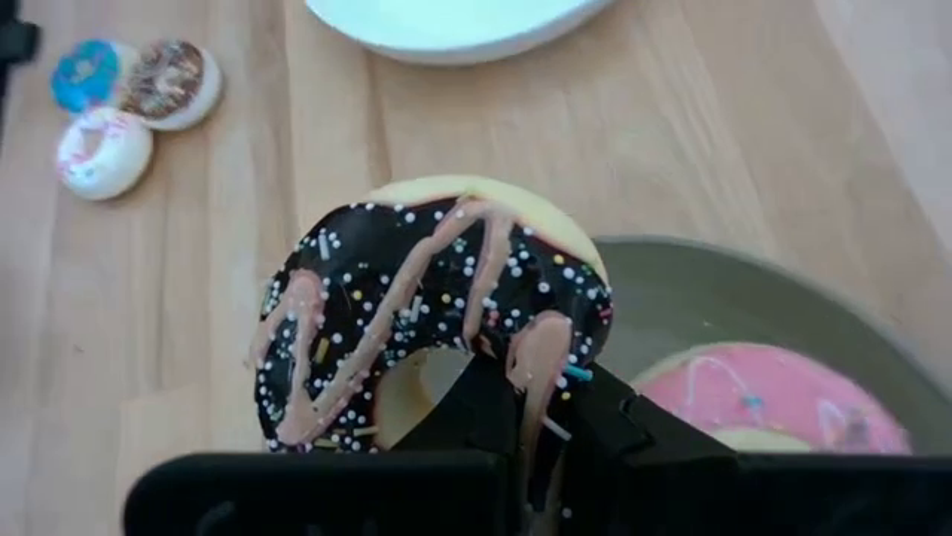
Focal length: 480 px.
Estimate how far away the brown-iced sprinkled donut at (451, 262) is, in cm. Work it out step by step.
Real size ≈ 6.7 cm
Opposite edges: (264, 303), (606, 335)
Size in the image = √((606 − 264)² + (335 − 303)²) = 343 px
Depth = focal length × real size ÷ size in the image = 480 × 6.7 ÷ 343 = 9.4 cm
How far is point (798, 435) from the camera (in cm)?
11.0
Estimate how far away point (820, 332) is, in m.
0.142
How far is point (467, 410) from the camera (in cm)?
6.9
